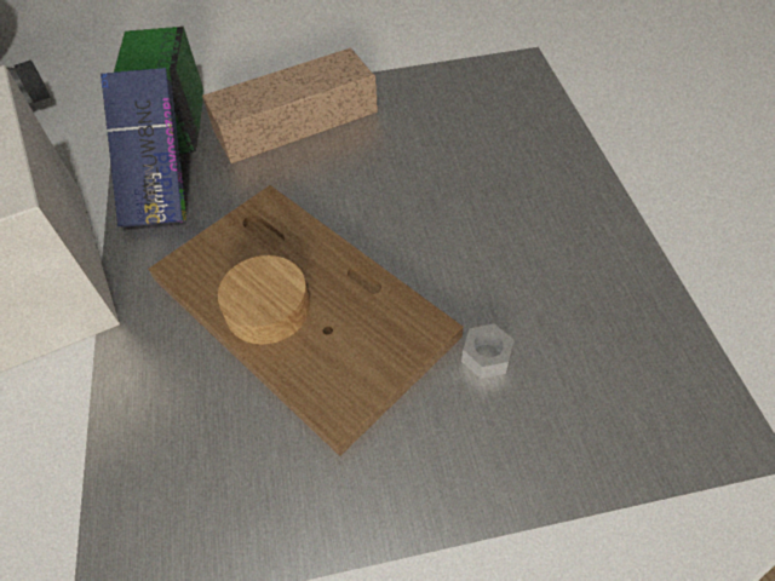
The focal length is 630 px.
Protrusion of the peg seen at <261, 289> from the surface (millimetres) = 19
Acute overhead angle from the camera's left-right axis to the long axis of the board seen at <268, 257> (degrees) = 44
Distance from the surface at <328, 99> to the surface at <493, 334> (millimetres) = 224
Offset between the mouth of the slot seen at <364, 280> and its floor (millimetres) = 4
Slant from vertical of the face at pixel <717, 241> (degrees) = 90
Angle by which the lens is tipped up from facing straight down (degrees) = 36
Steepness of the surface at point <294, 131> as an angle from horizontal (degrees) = 90
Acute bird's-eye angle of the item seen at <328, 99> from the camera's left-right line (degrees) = 27
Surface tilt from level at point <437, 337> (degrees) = 0
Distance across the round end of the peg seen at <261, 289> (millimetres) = 50
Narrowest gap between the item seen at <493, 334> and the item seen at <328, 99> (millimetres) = 214
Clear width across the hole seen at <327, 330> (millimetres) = 6
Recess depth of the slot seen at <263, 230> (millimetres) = 7
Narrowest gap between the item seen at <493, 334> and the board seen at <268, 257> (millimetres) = 4
